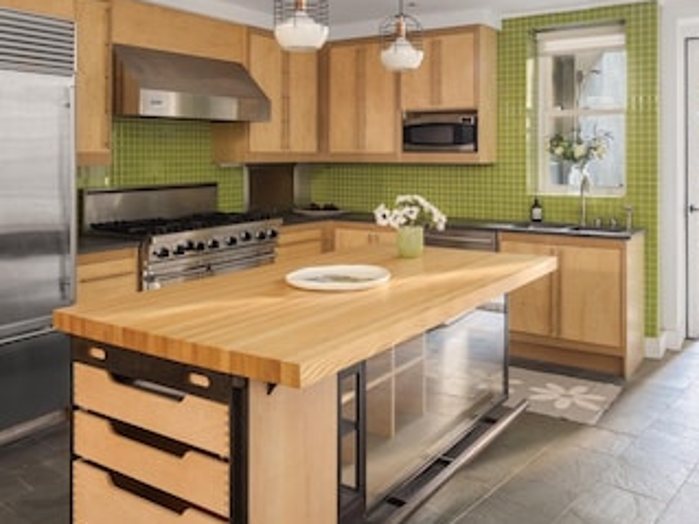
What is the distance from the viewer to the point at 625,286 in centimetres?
464

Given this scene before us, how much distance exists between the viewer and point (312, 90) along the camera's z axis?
5.95 m

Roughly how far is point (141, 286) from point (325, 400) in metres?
2.24

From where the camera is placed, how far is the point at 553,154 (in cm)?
546

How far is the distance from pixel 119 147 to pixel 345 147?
1.93 meters

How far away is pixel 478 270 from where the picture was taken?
3.14m

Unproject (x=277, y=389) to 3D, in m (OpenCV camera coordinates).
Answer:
(-0.21, 0.36, 2.06)

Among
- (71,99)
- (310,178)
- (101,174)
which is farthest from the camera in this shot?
(310,178)

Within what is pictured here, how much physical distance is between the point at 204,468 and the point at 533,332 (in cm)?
347

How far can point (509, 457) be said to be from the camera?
343 centimetres

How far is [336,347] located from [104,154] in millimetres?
2710

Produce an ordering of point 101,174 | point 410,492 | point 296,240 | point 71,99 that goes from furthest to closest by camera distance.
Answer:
point 296,240, point 101,174, point 71,99, point 410,492

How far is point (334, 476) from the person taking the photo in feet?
7.75

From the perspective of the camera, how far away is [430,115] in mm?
5600

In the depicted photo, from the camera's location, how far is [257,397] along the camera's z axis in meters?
1.97

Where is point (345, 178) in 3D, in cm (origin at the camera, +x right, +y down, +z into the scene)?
(-4, -76, 645)

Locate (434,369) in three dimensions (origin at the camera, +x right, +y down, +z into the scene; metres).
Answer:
(0.37, 0.46, 3.14)

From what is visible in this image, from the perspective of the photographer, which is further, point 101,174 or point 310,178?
point 310,178

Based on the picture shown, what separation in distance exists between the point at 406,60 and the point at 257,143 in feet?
7.78

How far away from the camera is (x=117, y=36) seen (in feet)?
13.8

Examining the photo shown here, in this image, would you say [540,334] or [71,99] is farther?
[540,334]

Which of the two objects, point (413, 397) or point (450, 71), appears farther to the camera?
point (450, 71)

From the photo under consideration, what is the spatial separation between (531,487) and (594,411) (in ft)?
3.77
